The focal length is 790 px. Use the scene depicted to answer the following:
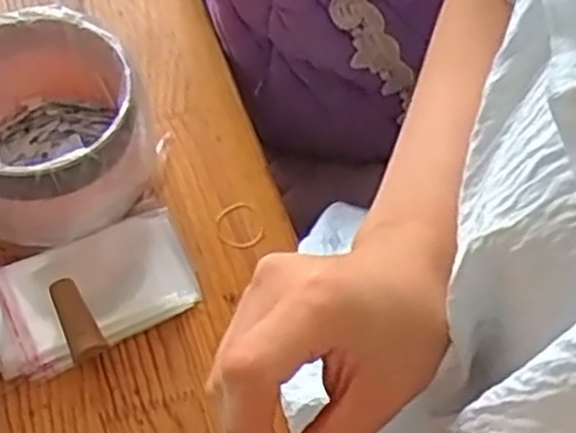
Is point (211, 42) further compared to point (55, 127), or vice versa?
point (211, 42)

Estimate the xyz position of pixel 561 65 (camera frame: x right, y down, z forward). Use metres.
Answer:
(0.068, -0.038, 0.218)

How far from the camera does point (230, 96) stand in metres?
0.548

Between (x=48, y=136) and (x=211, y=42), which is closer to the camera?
(x=48, y=136)

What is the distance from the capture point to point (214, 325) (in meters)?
0.445

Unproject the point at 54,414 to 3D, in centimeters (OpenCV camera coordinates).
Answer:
(-12.6, 10.7, 41.0)

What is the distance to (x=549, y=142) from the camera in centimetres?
22.9

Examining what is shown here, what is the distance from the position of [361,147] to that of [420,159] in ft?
0.928

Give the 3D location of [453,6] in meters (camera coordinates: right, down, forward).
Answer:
(0.074, -0.094, 0.384)

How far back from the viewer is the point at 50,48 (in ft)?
1.539

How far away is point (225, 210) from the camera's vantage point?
49.7 cm

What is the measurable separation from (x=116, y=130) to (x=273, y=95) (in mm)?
201

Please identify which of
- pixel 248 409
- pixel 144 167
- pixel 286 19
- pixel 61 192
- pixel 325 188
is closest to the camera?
pixel 248 409

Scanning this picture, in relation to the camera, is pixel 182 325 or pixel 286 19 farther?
pixel 286 19

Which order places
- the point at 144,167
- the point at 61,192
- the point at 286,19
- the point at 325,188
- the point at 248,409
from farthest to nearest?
the point at 325,188, the point at 286,19, the point at 144,167, the point at 61,192, the point at 248,409

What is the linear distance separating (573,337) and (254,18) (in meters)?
0.366

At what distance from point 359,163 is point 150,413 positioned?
0.292 metres

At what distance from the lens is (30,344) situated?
0.427 meters

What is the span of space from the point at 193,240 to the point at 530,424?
0.282 meters

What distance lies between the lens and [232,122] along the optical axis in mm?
539

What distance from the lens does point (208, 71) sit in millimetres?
551

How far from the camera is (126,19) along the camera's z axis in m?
0.574

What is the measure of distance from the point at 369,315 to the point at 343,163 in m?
0.386
